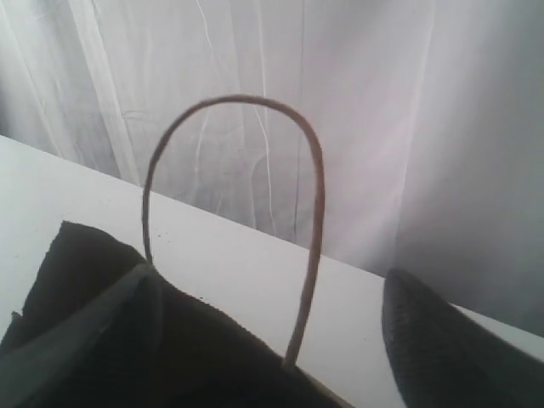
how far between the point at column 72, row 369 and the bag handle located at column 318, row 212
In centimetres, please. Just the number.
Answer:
60.6
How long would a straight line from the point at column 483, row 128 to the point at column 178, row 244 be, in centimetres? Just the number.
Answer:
41.1
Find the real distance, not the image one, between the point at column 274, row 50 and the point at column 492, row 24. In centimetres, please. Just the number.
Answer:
26.1
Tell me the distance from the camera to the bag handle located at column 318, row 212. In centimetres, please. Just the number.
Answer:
66.6
